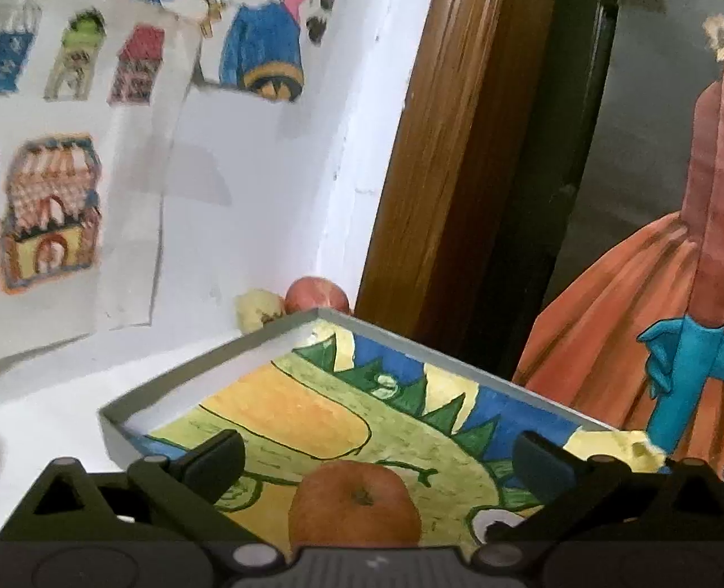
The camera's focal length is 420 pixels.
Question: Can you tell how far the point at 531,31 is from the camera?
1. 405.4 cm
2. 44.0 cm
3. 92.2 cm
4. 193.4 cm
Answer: 2.

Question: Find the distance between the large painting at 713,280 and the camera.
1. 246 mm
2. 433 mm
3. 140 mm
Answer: 2.

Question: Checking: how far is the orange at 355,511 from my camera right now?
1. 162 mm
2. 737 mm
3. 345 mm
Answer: 1.

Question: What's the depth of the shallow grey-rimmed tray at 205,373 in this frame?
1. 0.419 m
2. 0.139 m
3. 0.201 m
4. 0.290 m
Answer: 4.

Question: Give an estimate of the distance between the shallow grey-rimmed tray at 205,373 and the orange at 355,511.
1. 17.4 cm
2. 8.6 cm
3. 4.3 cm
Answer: 1.

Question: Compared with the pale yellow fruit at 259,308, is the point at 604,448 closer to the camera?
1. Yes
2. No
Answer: 1.

